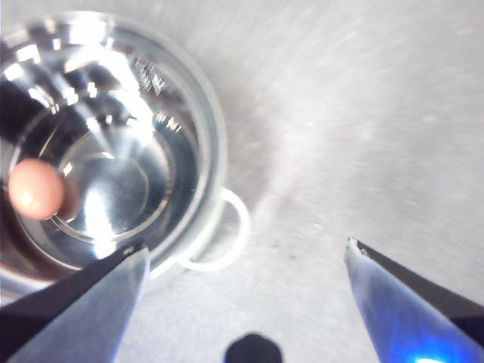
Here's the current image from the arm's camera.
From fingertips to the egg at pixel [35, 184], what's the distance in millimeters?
269 mm

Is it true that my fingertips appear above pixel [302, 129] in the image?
no

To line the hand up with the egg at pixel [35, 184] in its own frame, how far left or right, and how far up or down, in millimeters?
left by 196 mm, down by 46 mm

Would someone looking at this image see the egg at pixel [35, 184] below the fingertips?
no

